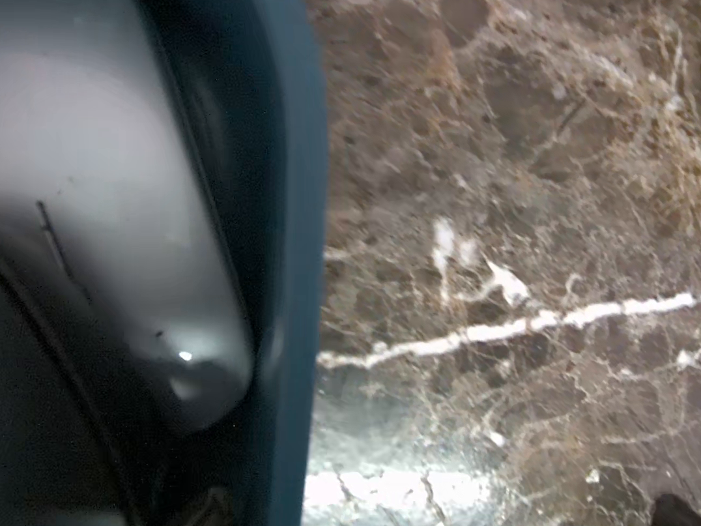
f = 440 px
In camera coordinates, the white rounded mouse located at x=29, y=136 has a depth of 10.7 centimetres.
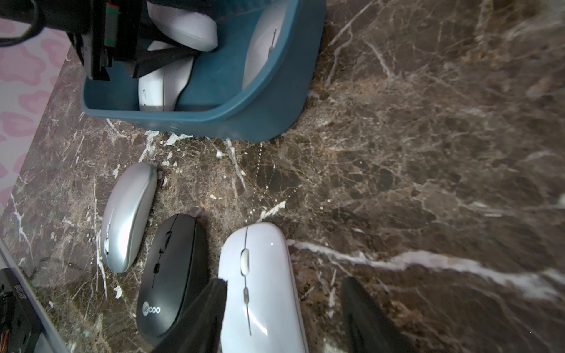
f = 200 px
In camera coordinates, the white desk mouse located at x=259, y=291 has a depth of 12.3 centimetres.
